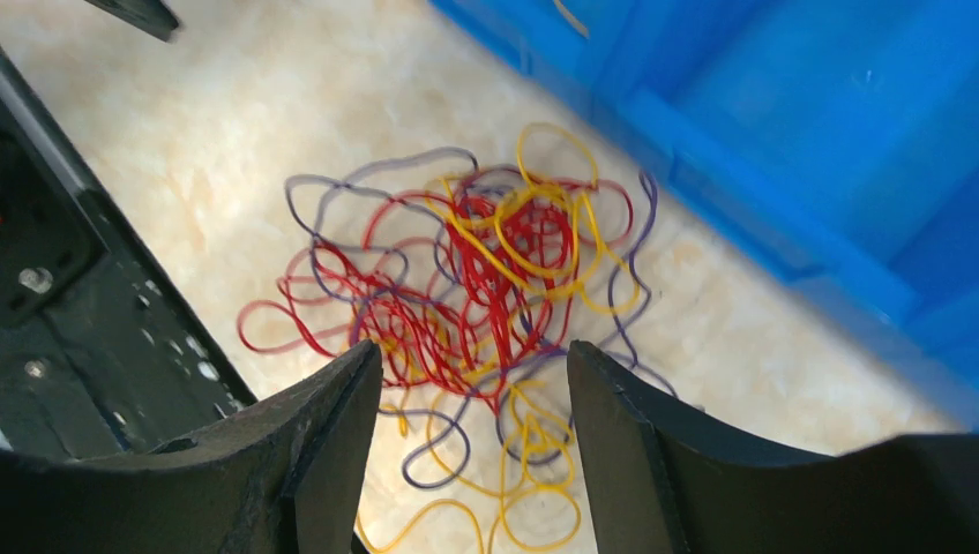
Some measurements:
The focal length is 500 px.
Checking alignment with the blue bin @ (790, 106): does the arm go left or right?
right

How far forward along the gripper's axis does the blue bin sit relative to the gripper's fingertips? I need it in cm.
approximately 14.1 centimeters

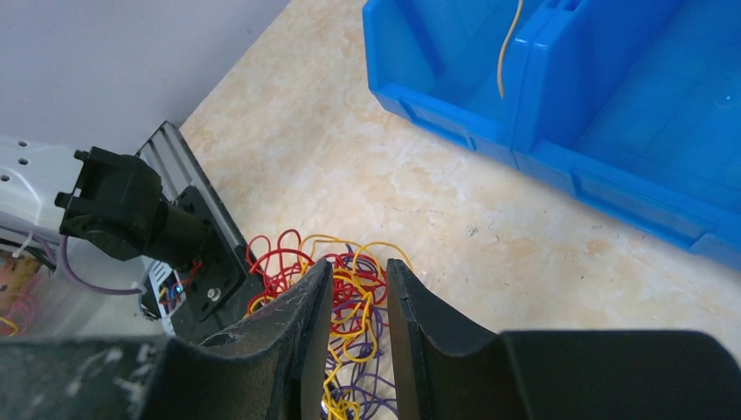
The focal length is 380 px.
Checking alignment with the blue bin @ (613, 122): does the arm go left or right?
right

How far forward along the gripper's axis does the blue bin sit relative to the gripper's fingertips? I need it in cm.
approximately 14.8 centimeters

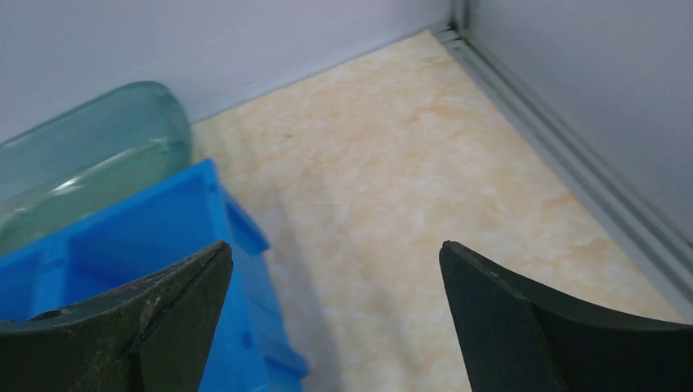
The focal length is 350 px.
Checking alignment with the blue bin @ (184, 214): does the arm go left or right?
left

How far forward along the gripper's axis does the blue bin sit relative to the gripper's fingertips? I need it in cm.
approximately 12.4 centimeters

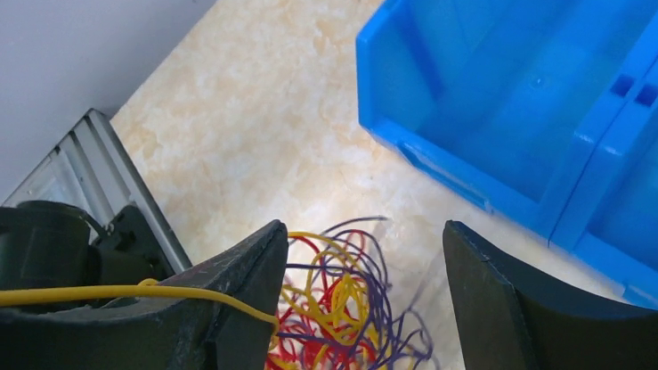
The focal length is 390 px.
Checking alignment with the blue bin @ (509, 45): does the arm go left or right?
right

How far forward along the gripper's axis does the blue bin @ (509, 45) sit relative to the gripper's fingertips? I need it in cm.
approximately 21.0 centimeters

